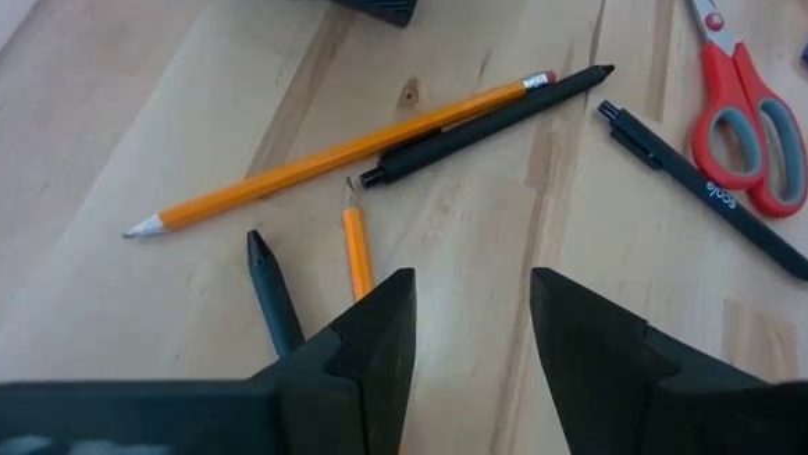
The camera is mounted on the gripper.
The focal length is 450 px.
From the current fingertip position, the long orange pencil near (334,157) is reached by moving 0.048 metres to the left, 0.015 metres up and 0.073 metres forward.
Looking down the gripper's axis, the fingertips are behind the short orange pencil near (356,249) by 0.054 metres.
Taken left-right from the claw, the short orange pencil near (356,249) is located 0.038 metres to the left.
